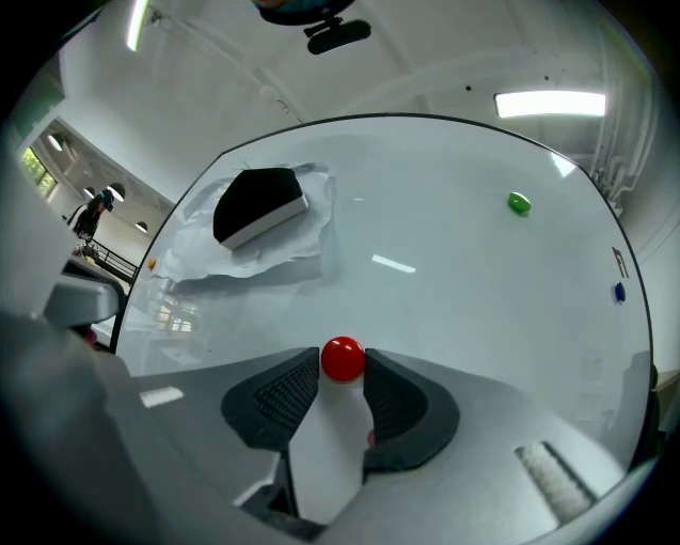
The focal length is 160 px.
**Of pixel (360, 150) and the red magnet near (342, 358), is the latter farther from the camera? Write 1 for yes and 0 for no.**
0

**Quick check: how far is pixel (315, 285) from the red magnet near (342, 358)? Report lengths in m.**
I'd say 0.062 m.

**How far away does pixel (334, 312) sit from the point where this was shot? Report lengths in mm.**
122 mm from the camera.

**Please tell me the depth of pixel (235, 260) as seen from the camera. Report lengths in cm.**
Close to 16.3 cm.

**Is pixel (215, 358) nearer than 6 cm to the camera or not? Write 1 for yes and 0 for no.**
0

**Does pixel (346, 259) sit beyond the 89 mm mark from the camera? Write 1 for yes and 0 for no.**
1

